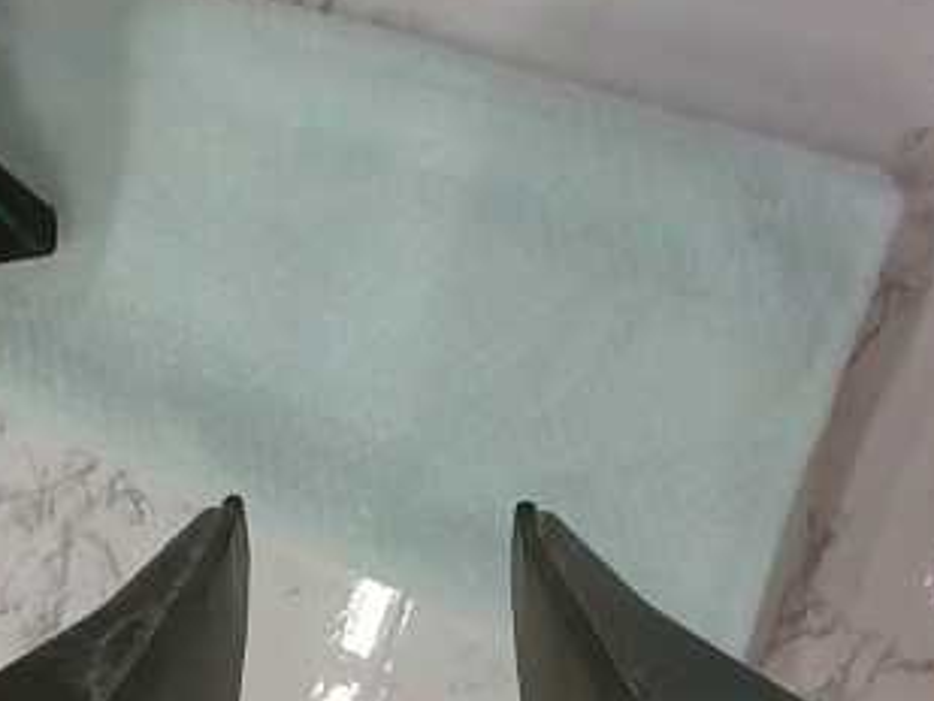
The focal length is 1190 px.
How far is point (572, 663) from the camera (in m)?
0.102
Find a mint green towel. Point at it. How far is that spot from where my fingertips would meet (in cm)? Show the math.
Where the fingertips would meet: pixel (375, 537), depth ≈ 14.9 cm
Mint green towel: pixel (379, 285), depth ≈ 30.4 cm
Forward = object depth - fingertip depth = 30.4 - 14.9 = 15.5 cm
Right of the fingertips ≈ -0.1 cm
Down from the fingertips ≈ -4.3 cm
Straight-line distance = √(forward² + right² + down²) = √(15.5² + (-0.1)² + (-4.3)²) = 16.1 cm
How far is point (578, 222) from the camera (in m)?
0.284
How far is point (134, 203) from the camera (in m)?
0.327
